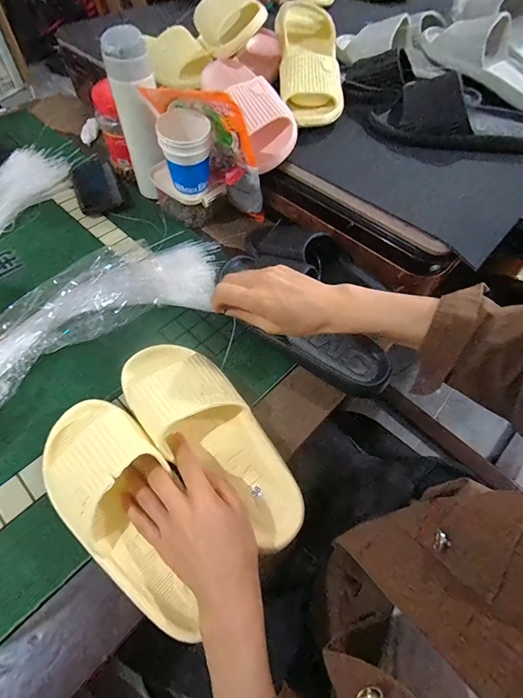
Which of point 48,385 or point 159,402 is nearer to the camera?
point 159,402

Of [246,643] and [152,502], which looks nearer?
[246,643]

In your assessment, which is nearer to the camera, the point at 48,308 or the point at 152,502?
the point at 152,502

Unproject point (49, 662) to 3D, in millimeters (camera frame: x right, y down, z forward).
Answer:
(-177, 263, 295)

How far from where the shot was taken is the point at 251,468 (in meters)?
0.368

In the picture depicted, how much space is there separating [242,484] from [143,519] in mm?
98

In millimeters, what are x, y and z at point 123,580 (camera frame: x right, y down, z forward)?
(-122, 204, 310)

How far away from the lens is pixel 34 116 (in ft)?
2.534

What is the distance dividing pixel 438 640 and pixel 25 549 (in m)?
0.359

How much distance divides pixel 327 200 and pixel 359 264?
107mm

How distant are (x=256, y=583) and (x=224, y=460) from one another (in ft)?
0.379

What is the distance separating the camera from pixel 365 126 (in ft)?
1.989

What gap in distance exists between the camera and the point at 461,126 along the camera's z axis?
546mm

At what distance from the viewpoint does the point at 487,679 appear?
204 millimetres

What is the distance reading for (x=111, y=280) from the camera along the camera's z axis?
46.8 cm

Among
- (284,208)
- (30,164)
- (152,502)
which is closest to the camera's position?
(152,502)

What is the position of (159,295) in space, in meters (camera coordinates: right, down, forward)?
(-0.142, -0.074, 0.483)

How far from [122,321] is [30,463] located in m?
0.196

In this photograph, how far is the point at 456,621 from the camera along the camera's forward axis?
0.788 ft

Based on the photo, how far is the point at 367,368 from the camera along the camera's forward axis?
44.3 cm

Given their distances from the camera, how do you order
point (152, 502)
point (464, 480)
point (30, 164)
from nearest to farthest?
point (152, 502) → point (464, 480) → point (30, 164)

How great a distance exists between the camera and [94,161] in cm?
67.7

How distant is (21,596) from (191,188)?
532 mm
